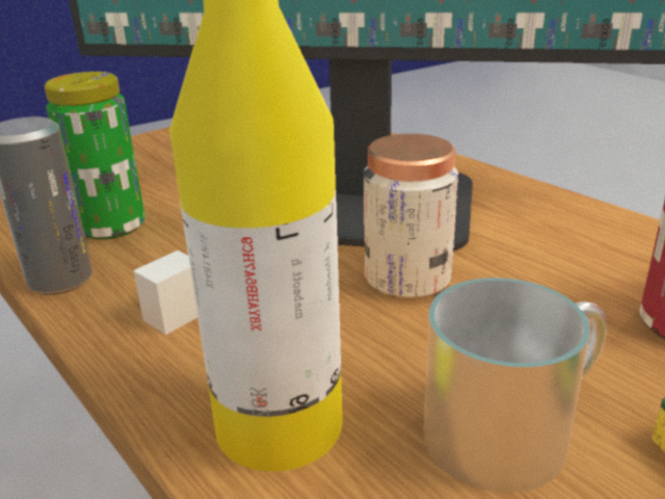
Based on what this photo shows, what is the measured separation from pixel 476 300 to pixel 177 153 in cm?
18.9

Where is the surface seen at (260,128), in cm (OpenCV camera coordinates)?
(-3.0, -5.1, 27.7)

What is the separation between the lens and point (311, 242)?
309mm

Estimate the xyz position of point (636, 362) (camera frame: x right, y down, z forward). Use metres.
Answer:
(0.201, 0.075, 0.439)

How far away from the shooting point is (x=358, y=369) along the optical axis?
0.441 metres

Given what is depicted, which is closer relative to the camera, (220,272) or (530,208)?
(220,272)

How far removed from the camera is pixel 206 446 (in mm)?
384

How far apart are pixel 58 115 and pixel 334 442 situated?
14.54 inches

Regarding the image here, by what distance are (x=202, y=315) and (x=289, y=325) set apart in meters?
0.047

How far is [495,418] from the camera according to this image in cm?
32.6

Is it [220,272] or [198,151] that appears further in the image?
[220,272]

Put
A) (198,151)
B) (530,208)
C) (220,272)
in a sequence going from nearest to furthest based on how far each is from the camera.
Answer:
(198,151) < (220,272) < (530,208)

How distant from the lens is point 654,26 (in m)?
0.532

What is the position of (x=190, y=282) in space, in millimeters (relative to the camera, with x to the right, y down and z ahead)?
(-104, 24, 485)

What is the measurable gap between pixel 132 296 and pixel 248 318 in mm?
244

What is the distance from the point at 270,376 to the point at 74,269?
0.270 m

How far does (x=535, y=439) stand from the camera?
13.06 inches

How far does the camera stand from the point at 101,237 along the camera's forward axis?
61.4 centimetres

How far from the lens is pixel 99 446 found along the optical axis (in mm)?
1318

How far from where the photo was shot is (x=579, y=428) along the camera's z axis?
0.388 m

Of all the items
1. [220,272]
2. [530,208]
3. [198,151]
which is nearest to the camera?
[198,151]

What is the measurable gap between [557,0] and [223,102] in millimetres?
373
